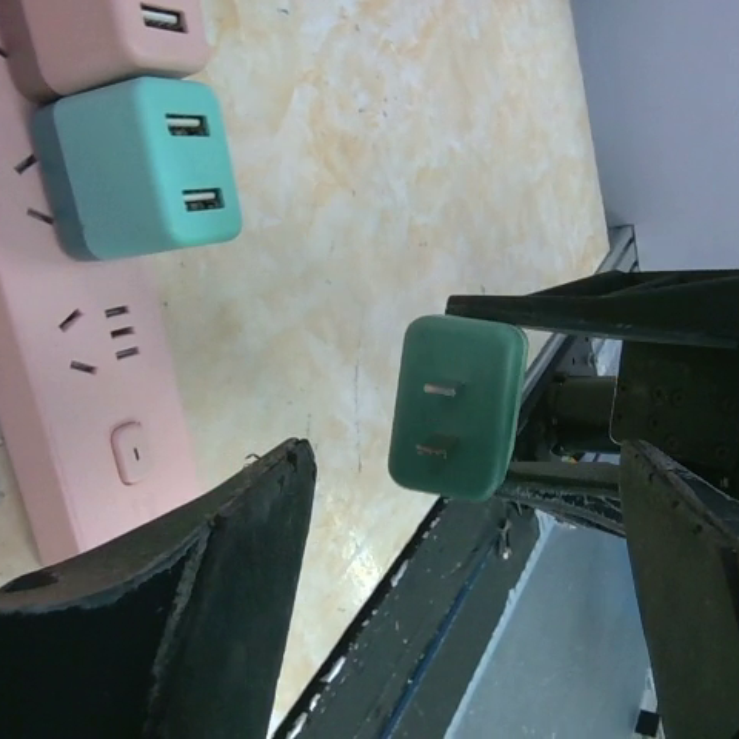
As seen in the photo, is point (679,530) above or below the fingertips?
below
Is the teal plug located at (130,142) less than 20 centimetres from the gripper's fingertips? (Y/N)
Y
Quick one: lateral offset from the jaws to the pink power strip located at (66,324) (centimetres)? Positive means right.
-11.1
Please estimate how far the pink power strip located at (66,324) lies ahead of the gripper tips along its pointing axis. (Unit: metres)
0.046
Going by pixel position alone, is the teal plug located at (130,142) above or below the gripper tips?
above
